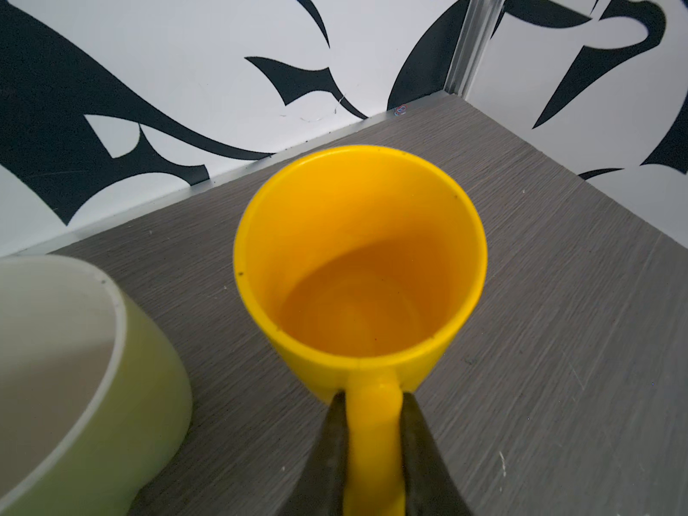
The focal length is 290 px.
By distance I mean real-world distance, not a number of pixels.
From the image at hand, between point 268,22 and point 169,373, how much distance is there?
0.28 m

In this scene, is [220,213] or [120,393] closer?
[120,393]

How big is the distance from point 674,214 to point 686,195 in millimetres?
26

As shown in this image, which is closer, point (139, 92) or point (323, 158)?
point (323, 158)

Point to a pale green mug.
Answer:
(60,379)

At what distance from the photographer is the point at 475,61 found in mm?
435

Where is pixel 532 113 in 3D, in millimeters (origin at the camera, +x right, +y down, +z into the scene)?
(292, -209, 412)

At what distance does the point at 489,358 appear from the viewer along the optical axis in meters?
0.21

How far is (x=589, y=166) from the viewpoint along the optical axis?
1.254ft

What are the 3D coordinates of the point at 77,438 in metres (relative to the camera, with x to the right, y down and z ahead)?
(-0.075, 0.048, 0.092)

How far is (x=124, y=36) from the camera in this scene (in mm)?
217

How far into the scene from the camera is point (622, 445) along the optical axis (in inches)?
7.31

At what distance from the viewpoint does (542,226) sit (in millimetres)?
292

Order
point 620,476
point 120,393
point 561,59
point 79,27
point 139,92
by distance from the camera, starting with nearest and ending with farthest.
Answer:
1. point 120,393
2. point 620,476
3. point 79,27
4. point 139,92
5. point 561,59

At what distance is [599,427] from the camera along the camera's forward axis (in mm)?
191

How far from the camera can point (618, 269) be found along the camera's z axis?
267 mm

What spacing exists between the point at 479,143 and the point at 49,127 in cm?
42.0

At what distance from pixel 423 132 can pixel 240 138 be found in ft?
0.74
